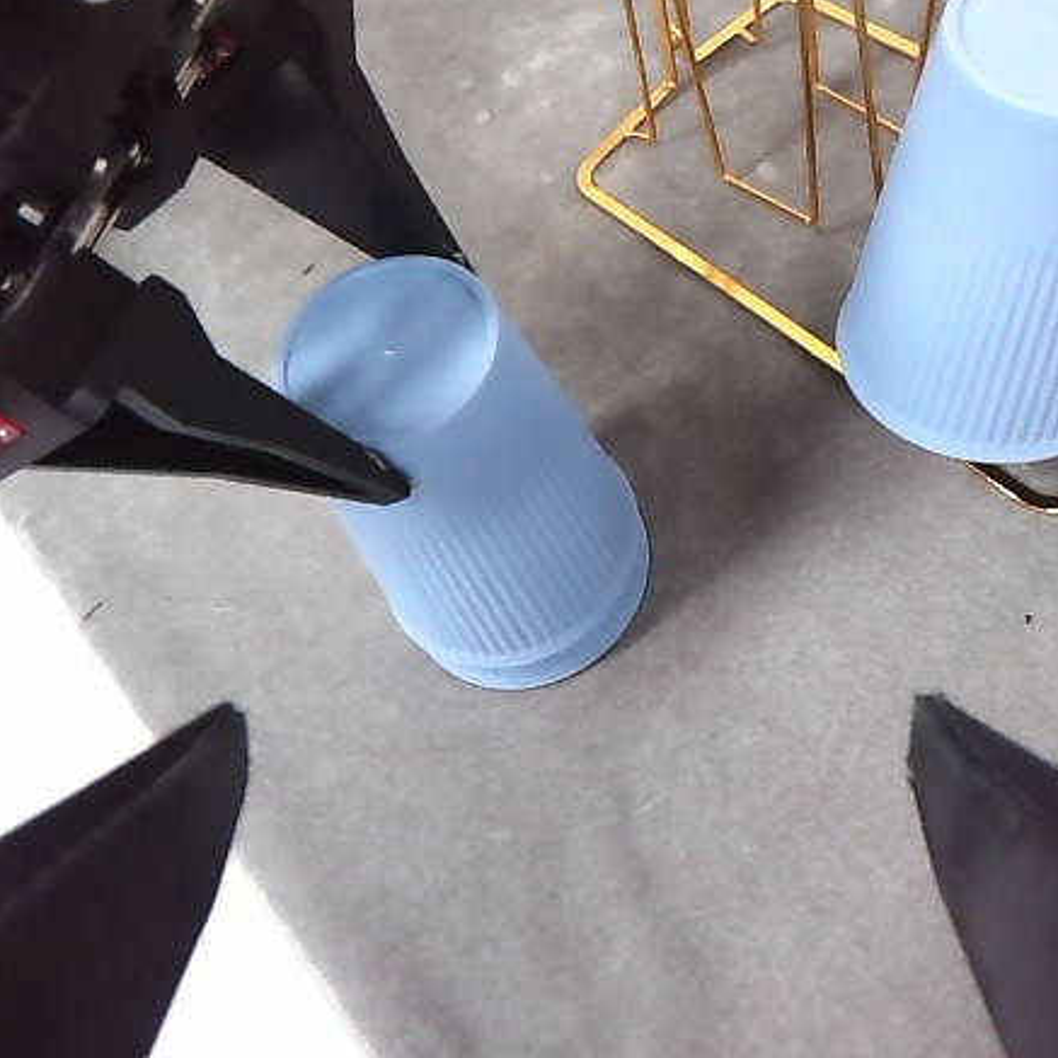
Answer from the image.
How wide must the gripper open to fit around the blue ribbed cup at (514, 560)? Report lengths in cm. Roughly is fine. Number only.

7

